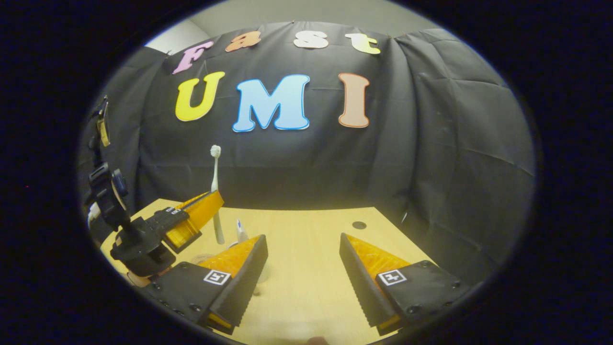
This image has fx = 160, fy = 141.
Estimate the distance that separates the spot at (190, 107) and the desk @ (306, 239). Reply in plain English.

Measured in 3D, the distance from the spot at (190, 107) to the desk @ (306, 239) is 894 millimetres.

Can you measure the spot at (364, 247) to the spot at (418, 133)? Reply in plain English.

The estimated distance from the spot at (418, 133) to the spot at (364, 247) is 758 millimetres.

Give the depth of the desk @ (306, 239) relative to the camera. Reply in plain English.

Looking through the camera, the desk @ (306, 239) is about 437 millimetres away.

Next: the spot at (190, 107) or the spot at (190, 245), which is closer to the camera? Reply in plain English.

Of the spot at (190, 107) and the spot at (190, 245), the shallower in depth is the spot at (190, 245).

How much extra depth does the spot at (418, 133) have over the spot at (341, 273)? Reply in plain English.

The distance from the camera to the spot at (418, 133) exceeds that to the spot at (341, 273) by 296 millimetres.

Depth reading at the spot at (234, 157)? Reply in plain English.

Measured from the camera, the spot at (234, 157) is 646 millimetres away.

What depth would a depth sensor at the camera report for the spot at (364, 247)? Reply in plain English.

The scene depth at the spot at (364, 247) is 110 millimetres.

